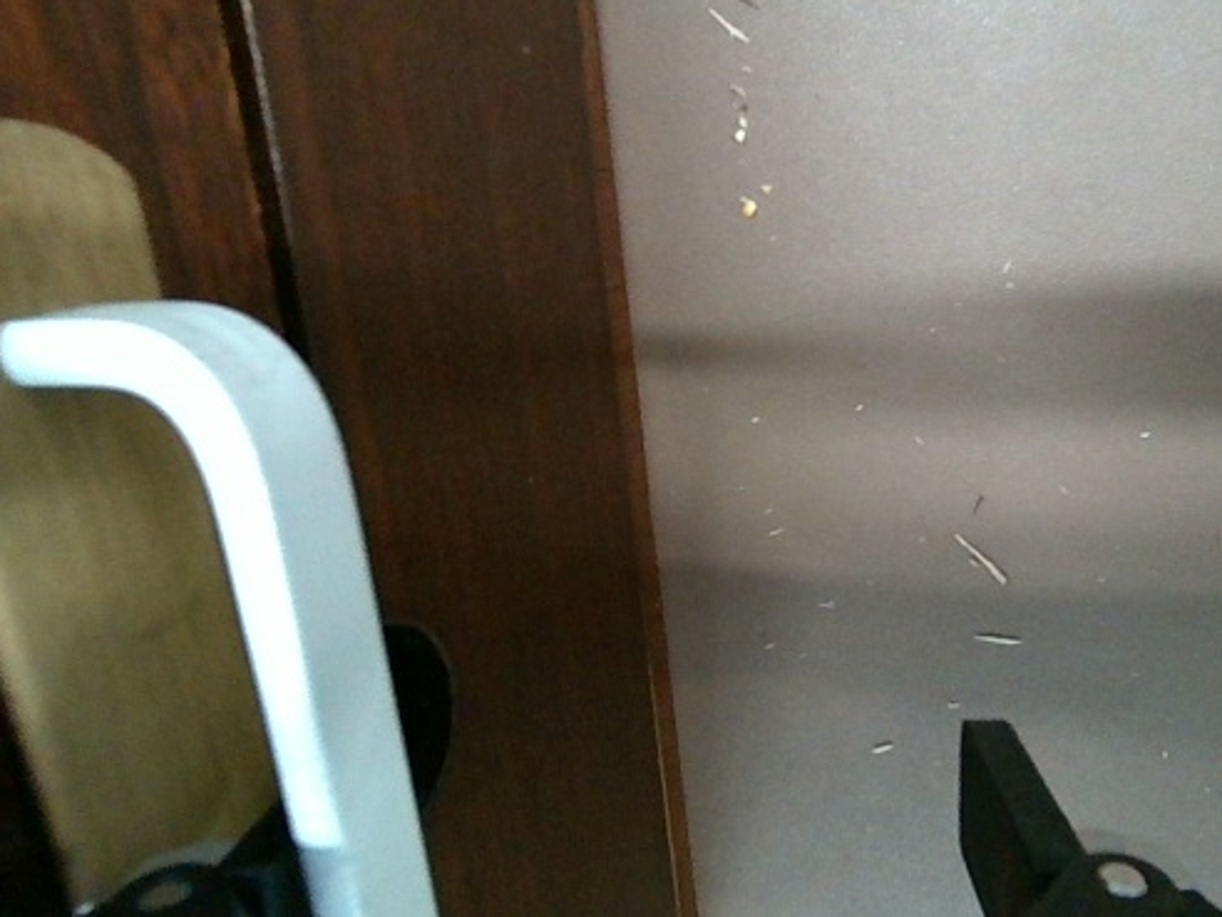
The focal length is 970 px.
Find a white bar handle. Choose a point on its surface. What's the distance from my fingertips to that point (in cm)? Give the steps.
Where the fingertips would meet: pixel (675, 760), depth ~ 16.4 cm
White bar handle: pixel (269, 585), depth ~ 10.1 cm
Forward = object depth - fingertip depth = 10.1 - 16.4 = -6.3 cm
Right of the fingertips ~ -3.9 cm
Down from the fingertips ~ -4.2 cm
Distance = sqrt(forward**2 + right**2 + down**2) = sqrt((-6.3)**2 + (-3.9)**2 + (-4.2)**2) = 8.5 cm
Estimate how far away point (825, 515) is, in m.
0.251
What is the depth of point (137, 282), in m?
0.118
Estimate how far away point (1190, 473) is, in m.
0.218
